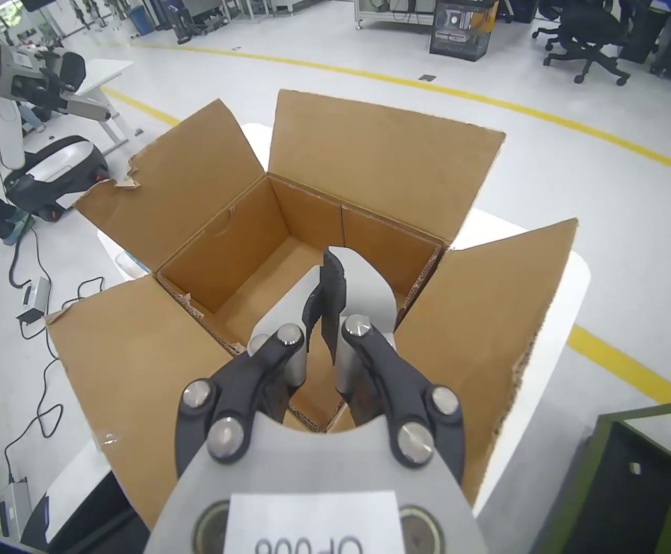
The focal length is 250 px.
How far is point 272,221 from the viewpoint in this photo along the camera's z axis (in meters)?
0.469

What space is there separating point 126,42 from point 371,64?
497.8 centimetres

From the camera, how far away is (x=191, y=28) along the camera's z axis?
12.648 ft

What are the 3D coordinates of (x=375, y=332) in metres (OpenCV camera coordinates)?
(0.017, 0.022, 0.086)

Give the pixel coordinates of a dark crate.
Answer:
(629, 472)

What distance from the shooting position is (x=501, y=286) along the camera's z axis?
0.171m

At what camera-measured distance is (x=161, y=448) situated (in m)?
0.186

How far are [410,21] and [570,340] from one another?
3421mm

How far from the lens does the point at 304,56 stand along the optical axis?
2.761 meters

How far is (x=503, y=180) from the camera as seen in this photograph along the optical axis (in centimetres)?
135.2

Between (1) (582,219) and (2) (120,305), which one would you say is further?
(1) (582,219)

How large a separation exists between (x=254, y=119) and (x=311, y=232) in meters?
2.153

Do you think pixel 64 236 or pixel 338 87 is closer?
pixel 64 236

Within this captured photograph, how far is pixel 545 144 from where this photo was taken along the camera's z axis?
144.2cm

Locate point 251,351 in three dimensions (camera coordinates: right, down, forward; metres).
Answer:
(-0.024, 0.027, 0.081)

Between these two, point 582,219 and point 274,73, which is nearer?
point 582,219

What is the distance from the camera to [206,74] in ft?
9.562

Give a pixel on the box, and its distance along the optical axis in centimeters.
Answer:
[366, 157], 30.9 centimeters

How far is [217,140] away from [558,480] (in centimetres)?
123.5
